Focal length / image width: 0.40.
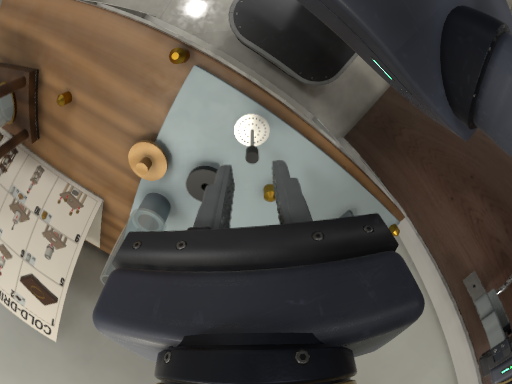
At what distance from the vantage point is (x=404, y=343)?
34.9cm

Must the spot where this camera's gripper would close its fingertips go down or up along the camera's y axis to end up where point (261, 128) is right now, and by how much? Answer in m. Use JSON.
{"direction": "up", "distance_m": 0.060}

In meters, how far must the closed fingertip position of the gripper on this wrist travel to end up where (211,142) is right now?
0.110

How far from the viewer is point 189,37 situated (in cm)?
66.4

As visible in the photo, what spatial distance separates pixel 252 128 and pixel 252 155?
70 millimetres

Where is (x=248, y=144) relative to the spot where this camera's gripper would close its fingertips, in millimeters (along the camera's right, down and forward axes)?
(-7, -44, 86)

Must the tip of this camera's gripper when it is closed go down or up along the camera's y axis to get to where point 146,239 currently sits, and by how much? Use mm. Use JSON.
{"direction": "down", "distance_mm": 34}

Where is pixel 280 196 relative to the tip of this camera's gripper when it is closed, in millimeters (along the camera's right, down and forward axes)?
(16, 17, -47)

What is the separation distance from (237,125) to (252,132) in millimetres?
21

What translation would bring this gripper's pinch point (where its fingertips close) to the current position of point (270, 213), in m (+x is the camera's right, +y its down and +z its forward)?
(0.025, 0.048, 0.159)

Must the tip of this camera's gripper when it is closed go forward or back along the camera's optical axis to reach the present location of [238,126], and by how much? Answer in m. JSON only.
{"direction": "forward", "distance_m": 0.071}

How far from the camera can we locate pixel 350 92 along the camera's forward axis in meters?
0.906

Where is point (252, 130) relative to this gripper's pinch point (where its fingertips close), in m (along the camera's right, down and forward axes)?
(-0.002, -0.057, 0.070)

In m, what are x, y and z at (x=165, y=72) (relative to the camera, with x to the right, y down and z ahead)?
(-0.106, -0.139, 0.197)

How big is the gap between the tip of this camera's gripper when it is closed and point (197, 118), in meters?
0.118

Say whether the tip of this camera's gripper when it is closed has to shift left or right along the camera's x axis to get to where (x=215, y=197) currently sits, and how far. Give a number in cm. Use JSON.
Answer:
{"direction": "left", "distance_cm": 2.1}

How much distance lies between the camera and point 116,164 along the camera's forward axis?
0.269 m

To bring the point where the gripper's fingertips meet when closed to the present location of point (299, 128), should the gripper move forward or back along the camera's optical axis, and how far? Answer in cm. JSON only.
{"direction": "forward", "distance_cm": 8.3}

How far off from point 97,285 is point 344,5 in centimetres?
64.2

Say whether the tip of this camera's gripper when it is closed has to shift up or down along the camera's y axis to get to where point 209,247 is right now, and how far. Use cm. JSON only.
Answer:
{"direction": "down", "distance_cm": 3.4}
